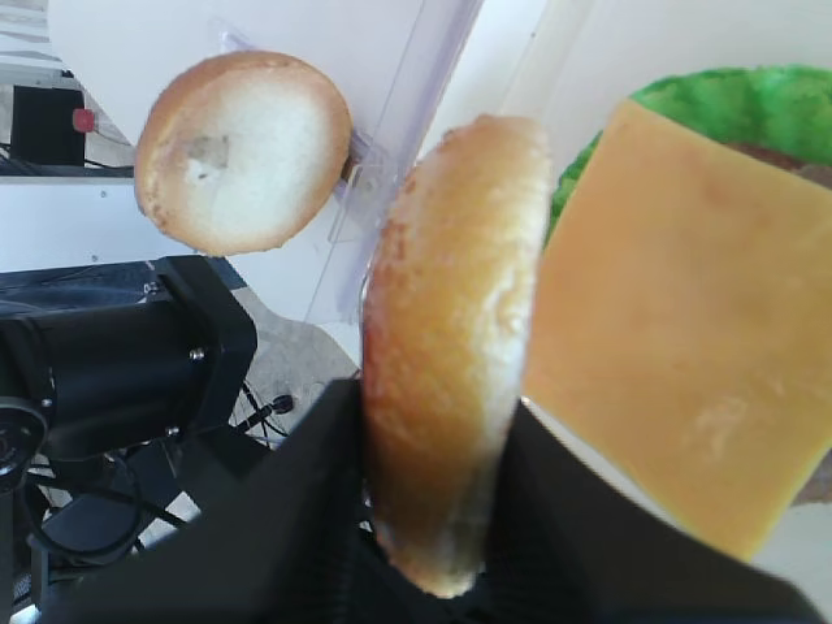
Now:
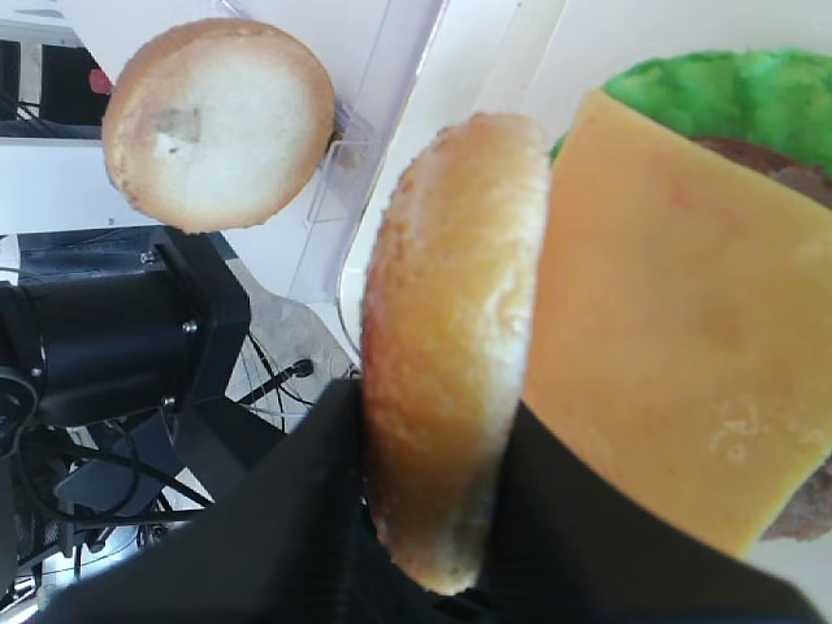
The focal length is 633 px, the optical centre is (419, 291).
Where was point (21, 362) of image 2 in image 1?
[31, 392]
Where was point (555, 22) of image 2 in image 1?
[567, 50]
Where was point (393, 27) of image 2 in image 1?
[411, 58]
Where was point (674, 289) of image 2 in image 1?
[707, 278]
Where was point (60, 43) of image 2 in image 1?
[35, 84]
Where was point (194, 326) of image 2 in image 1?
[201, 354]
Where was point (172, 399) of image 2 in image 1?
[176, 429]
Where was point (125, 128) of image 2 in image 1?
[159, 154]
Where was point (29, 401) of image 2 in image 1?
[39, 431]
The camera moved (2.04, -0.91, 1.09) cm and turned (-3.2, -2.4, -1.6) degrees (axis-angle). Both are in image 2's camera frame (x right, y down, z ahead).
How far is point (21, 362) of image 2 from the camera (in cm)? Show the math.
Same point in image 1: (31, 392)
Lens distortion: small
Corrected for the turn = (31, 392) rotated by (3.2, 2.4, 1.6) degrees = (67, 344)
Disparity in x = 67 - 21 = 46 px
Pixels from centre = 67 - 419 = -352 px
Depth = (focal length * move right - pixels from centre * move ahead) / disparity = (633 * 2.04 - (-352) * 1.09) / 46 = (1291.32 - (-383.68)) / 46 = 1675 / 46 = 36.4 cm
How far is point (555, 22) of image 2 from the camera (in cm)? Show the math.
Same point in image 1: (567, 50)
Lens distortion: small
Corrected for the turn = (567, 50) rotated by (3.2, 2.4, 1.6) degrees = (607, 10)
Disparity in x = 607 - 555 = 52 px
Pixels from centre = 607 - 419 = 188 px
Depth = (focal length * move right - pixels from centre * move ahead) / disparity = (633 * 2.04 - 188 * 1.09) / 52 = (1291.32 - 204.92) / 52 = 1086.4 / 52 = 20.9 cm
